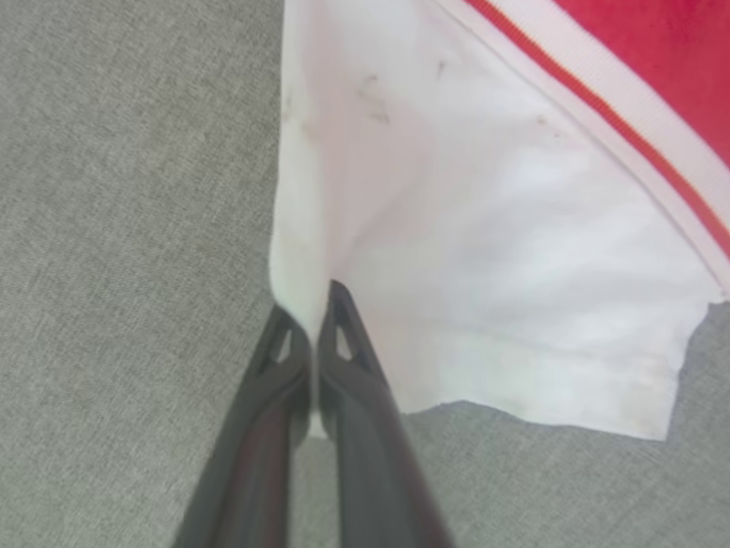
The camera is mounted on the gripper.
Give me the depth of pixel (428, 407). I need it in meters. Tell me briefly.
Estimated at 0.152 meters.
Pick the farther one: pixel (631, 239) or pixel (120, 331). Answer in a sentence.
It's pixel (120, 331).
0.06 meters: is pixel (492, 235) farther than that from the camera? True or false?
True.
How much farther off is pixel (188, 431) than pixel (451, 8) in meters? Answer in a sentence.
Pixel (188, 431) sits 0.032 meters further back.
How far from the camera would you say pixel (714, 444) is in meters? Answer in a sentence.
The depth is 0.149 meters.
What is the Euclidean distance between pixel (714, 444) and pixel (451, 8) in meters? Tell me briefly.
About 0.149 meters.
